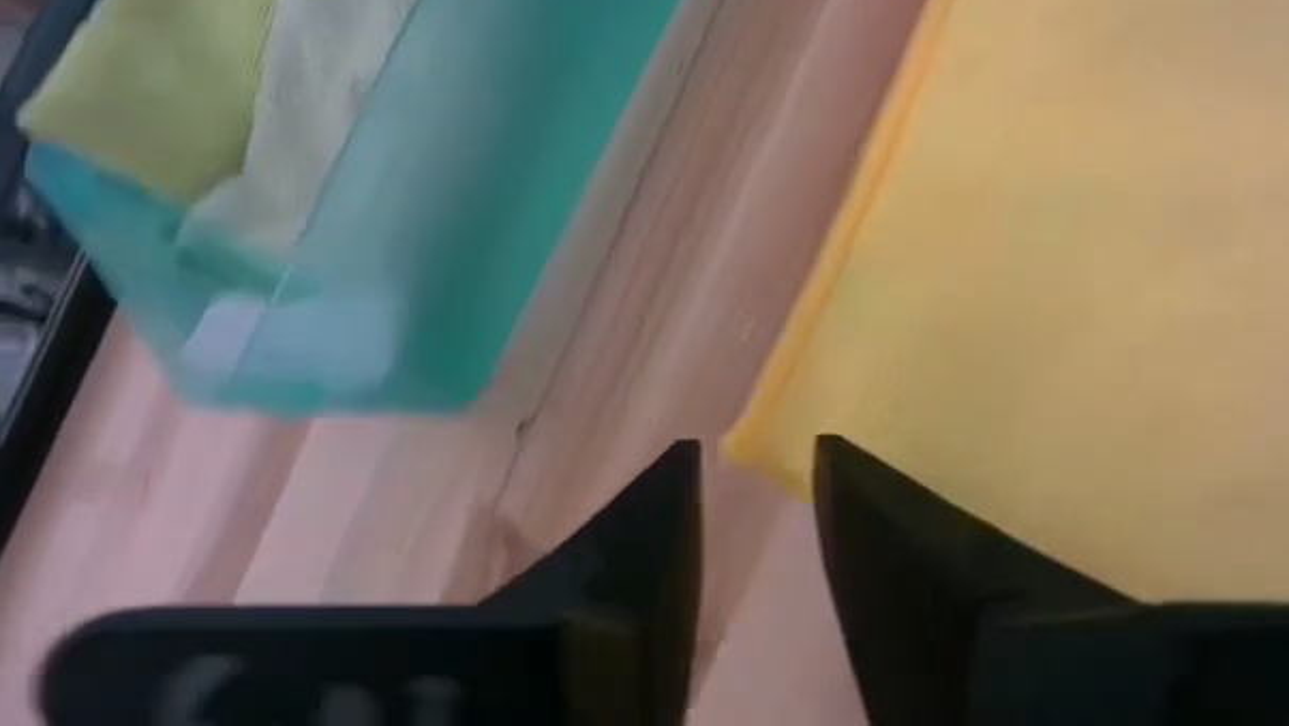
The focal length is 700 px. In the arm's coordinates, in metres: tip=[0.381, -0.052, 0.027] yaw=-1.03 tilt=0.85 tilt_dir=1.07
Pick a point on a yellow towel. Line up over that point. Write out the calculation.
Yellow towel: pixel (142, 101)
Where the gripper would land: (826, 497)
Offset right in the image ≈ -0.215 m
Offset up in the image ≈ 0.143 m
Image right, in the arm's axes = (cos(yaw), sin(yaw)) = (cos(-1.03), sin(-1.03)) = (0.515, -0.857)
Image up, in the arm's axes = (-sin(yaw), cos(yaw)) = (0.857, 0.515)
Move = offset right × image right + offset up × image up = -0.215 × (0.515, -0.857) + 0.143 × (0.857, 0.515) = (0.012, 0.258) m
New position = tip + move = (0.381, -0.052) + (0.012, 0.258) = (0.393, 0.206) m
Length of the move = √(0.012² + 0.258²) = 0.258 m
Lined up before the move (within 0.02 m)? 0.258 ≥ 0.02, so no
